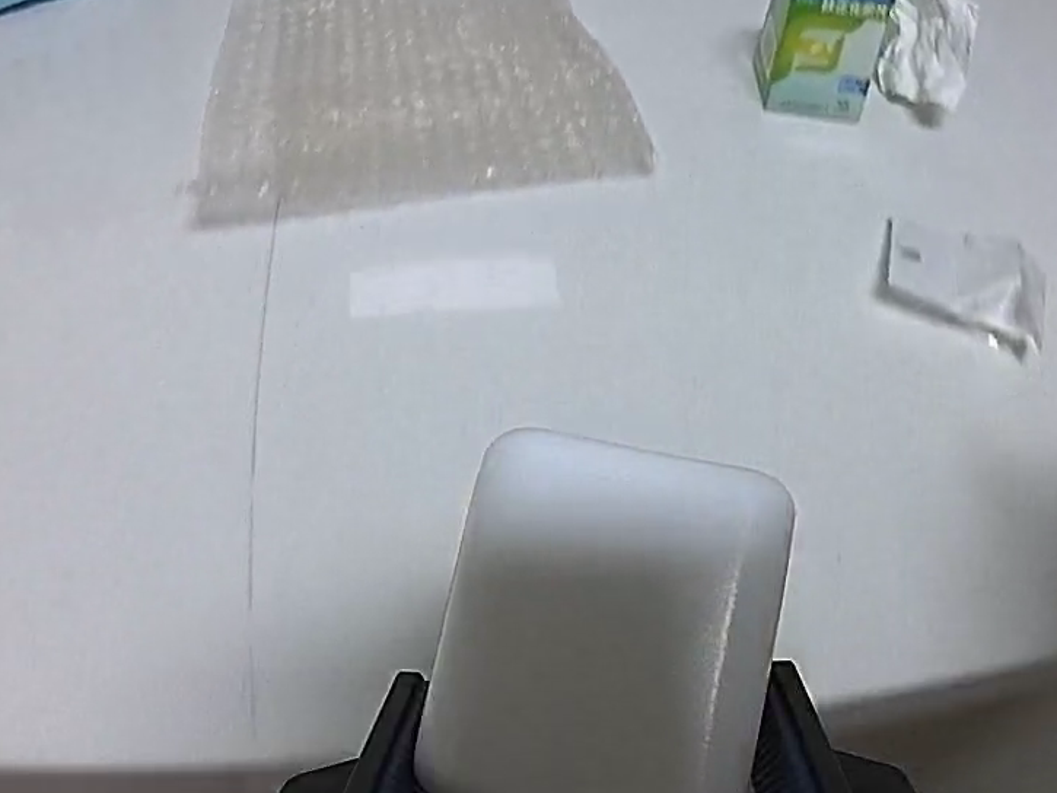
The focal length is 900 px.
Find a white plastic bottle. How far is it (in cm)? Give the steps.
Pixel: (613, 665)
Edge pixels: (427, 690), (752, 753)
Apparent span = √((752 - 427)² + (753 - 690)²) = 331 px
Actual span ≈ 3.7 cm
Depth = focal length · actual span / apparent span = 900 · 3.7 / 331 = 10.1 cm
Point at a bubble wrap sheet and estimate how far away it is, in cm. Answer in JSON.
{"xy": [423, 64], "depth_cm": 39.0}
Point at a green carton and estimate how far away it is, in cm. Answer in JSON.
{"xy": [839, 2], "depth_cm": 33.7}
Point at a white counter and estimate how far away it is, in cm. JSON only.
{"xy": [13, 432], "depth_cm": 26.6}
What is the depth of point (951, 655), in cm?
25.3
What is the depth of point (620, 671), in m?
0.096
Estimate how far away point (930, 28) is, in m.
0.381
